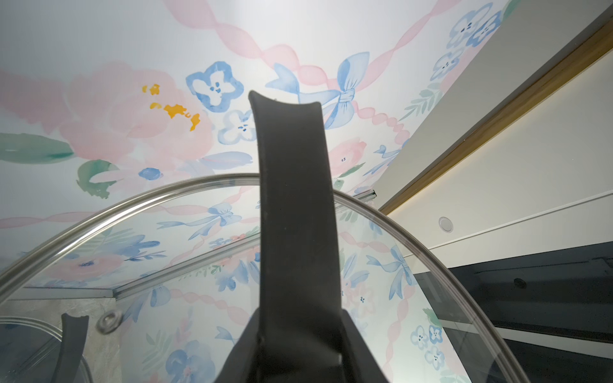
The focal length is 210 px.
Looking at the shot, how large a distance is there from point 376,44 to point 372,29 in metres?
0.026

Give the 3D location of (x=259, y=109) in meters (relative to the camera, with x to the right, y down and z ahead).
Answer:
(-0.019, -0.035, 0.095)

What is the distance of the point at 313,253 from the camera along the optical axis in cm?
8.4

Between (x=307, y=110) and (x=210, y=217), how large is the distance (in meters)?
0.489

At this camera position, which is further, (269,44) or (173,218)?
(173,218)

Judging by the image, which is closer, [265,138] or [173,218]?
[265,138]

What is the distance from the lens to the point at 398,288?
0.774 m

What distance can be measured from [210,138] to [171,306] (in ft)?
2.094

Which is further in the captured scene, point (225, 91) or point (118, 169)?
point (118, 169)

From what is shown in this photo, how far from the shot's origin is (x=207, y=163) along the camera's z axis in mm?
350

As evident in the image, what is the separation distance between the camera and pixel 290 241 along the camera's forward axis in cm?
8.3

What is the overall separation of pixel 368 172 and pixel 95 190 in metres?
0.671

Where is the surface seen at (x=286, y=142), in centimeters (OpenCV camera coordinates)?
(-0.7, -2.2, 9.4)

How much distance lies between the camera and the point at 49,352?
35.2 centimetres

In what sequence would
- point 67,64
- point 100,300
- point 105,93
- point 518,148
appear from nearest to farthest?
point 67,64 → point 105,93 → point 100,300 → point 518,148

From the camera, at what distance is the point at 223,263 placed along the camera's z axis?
0.760 m

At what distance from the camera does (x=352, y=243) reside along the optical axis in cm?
82.6

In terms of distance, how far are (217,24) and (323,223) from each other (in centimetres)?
20.5

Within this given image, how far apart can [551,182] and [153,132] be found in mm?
1802

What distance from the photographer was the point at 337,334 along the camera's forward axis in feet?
0.263

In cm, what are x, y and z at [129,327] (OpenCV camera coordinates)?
(-53.8, 38.6, 66.3)

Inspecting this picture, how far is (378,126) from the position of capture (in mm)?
488

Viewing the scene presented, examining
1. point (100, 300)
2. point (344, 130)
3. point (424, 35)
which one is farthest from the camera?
point (100, 300)
